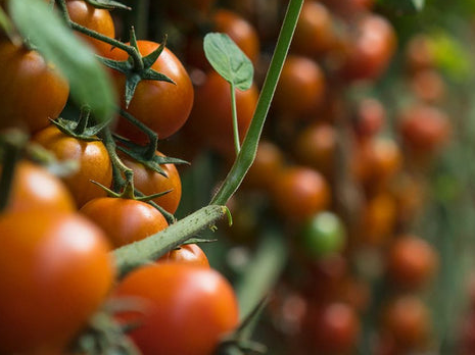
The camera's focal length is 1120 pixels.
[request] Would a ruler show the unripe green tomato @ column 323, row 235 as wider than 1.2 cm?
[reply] yes
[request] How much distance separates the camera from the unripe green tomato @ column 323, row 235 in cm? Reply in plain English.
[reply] From the viewpoint of this photo, the unripe green tomato @ column 323, row 235 is 69.9 cm away.
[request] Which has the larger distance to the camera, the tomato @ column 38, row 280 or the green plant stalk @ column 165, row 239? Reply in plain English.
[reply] Of the two, the tomato @ column 38, row 280 and the green plant stalk @ column 165, row 239, the farther is the green plant stalk.
